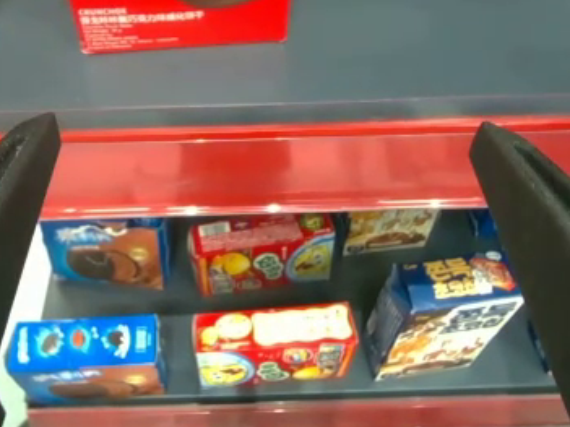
Measured along its longest side, the red box at (260,346) is about 0.146 m.
From the look of it, the red shelf lip at (379,163) is 0.229 m from the camera.
The distance between the lens and the red box at (260,346) is 0.476 m.
